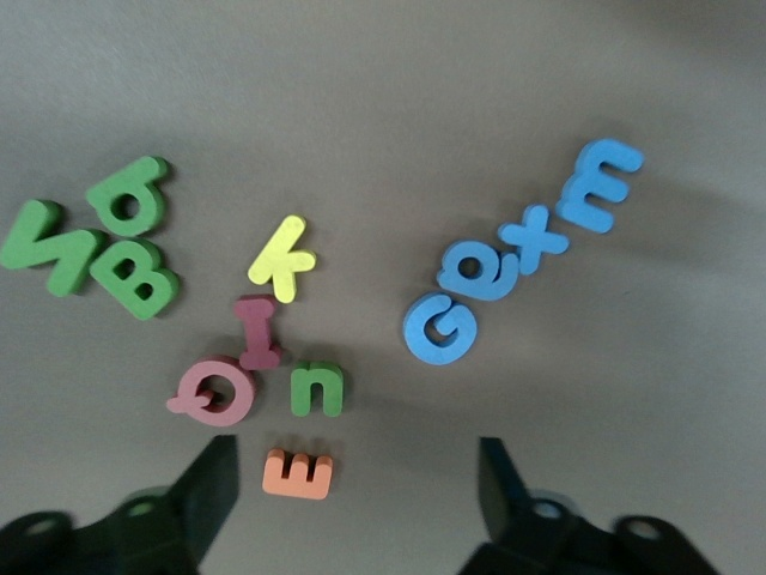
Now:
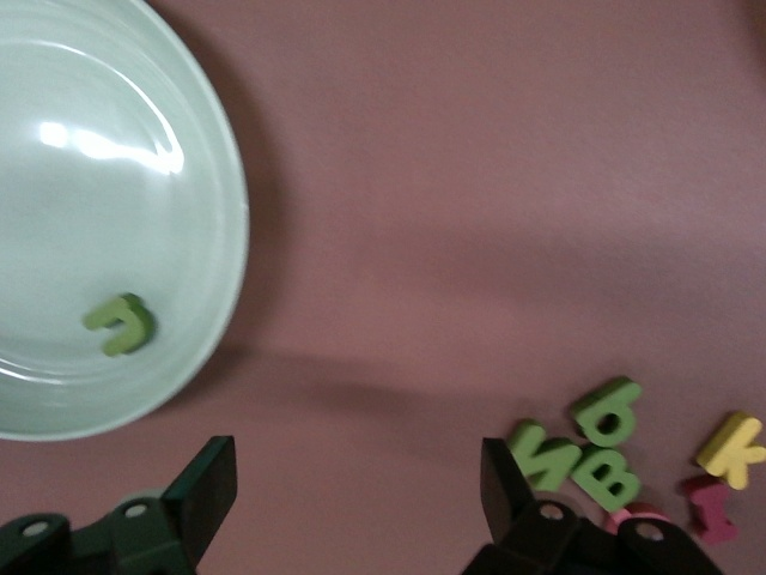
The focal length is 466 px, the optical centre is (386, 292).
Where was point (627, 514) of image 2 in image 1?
[164, 325]
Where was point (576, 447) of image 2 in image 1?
[90, 234]
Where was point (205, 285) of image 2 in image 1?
out of view
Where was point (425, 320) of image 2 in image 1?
out of view
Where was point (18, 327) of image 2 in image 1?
out of view
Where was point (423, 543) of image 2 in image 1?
out of view
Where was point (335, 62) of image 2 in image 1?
out of view
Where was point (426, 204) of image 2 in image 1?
out of view
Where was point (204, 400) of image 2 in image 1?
out of view
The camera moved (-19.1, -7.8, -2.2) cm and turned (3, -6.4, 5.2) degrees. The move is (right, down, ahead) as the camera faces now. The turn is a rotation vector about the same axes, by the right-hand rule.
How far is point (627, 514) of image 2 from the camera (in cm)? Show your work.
Same point in image 1: (164, 325)
Lens distortion: small
With the camera's turn undone = (164, 325) rotated by (-3, 6.4, -5.2) degrees = (228, 365)
Disparity in x = 228 - 627 = -399 px
Pixels from centre = 228 - 386 = -158 px
Depth = (focal length * move right - pixels from centre * move ahead) / disparity = (466 * (-19.1) - (-158) * (-2.2)) / (-399) = (-8900.6 - 347.6) / (-399) = -9248.2 / (-399) = 23.2 cm
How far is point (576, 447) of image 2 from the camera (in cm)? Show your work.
Same point in image 1: (90, 234)
Lens distortion: small
With the camera's turn undone = (90, 234) rotated by (-3, 6.4, -5.2) degrees = (157, 284)
Disparity in x = 157 - 576 = -419 px
Pixels from centre = 157 - 386 = -229 px
Depth = (focal length * move right - pixels from centre * move ahead) / disparity = (466 * (-19.1) - (-229) * (-2.2)) / (-419) = (-8900.6 - 503.8) / (-419) = -9404.4 / (-419) = 22.4 cm
